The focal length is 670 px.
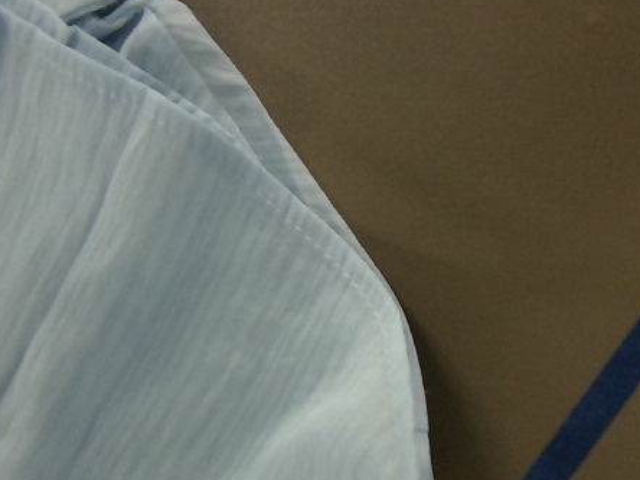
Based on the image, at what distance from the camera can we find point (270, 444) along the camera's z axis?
0.605 feet

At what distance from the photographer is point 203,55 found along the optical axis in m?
0.192

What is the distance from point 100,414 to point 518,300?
0.124 meters

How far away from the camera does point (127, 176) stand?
193 millimetres

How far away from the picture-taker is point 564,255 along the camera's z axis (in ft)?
0.572

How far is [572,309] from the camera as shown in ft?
0.571

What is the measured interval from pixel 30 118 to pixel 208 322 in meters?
0.080

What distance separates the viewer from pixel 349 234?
0.611 feet

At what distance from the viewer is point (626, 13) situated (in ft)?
0.559

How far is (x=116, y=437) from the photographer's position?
196 mm

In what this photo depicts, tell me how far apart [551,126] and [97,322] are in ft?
0.454

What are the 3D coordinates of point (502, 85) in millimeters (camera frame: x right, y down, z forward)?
(49, -41, 178)

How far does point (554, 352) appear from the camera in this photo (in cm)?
17.5

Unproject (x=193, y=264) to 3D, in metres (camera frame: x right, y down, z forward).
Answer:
(-0.036, 0.007, 0.192)

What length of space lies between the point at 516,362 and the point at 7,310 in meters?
0.149

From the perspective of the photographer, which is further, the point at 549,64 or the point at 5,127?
the point at 5,127

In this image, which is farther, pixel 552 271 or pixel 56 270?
pixel 56 270

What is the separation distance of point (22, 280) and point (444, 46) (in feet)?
0.460

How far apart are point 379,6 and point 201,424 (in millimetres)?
128

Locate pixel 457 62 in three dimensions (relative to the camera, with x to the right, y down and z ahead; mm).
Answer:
(37, -48, 180)
